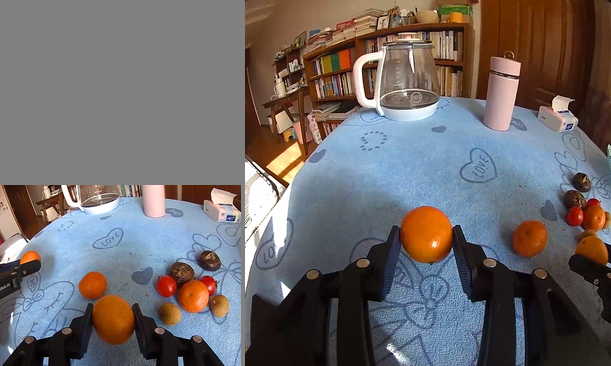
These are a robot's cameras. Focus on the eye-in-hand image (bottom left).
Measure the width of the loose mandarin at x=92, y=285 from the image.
Roughly 3.9cm
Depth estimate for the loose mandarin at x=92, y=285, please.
Roughly 16.0cm
